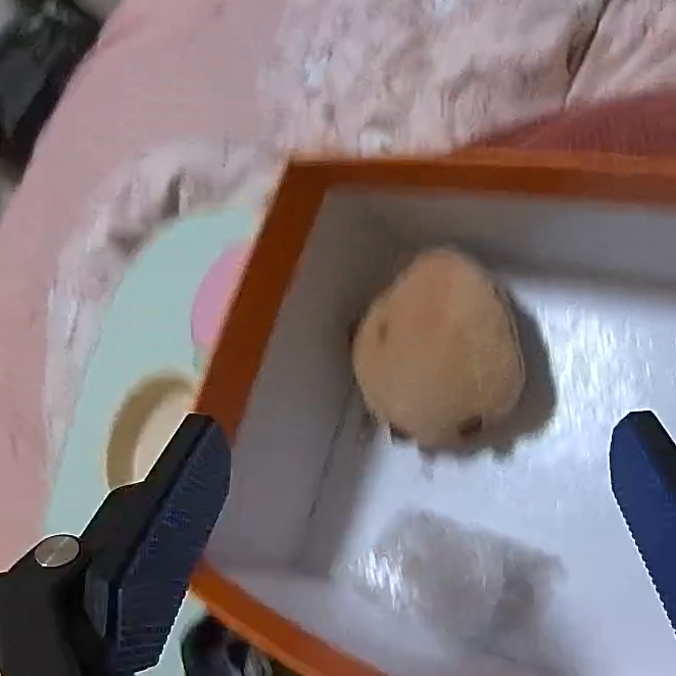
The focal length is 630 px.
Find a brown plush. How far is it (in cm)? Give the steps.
Pixel: (438, 366)
Edge pixels: (381, 294), (503, 416)
Apparent size = √((503 − 381)² + (416 − 294)²) = 173 px
Actual size ≈ 5.3 cm
Depth = focal length × actual size ÷ apparent size = 630 × 5.3 ÷ 173 = 19.3 cm
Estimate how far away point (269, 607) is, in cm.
14.8
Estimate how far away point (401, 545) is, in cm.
18.4
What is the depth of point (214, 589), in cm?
14.7
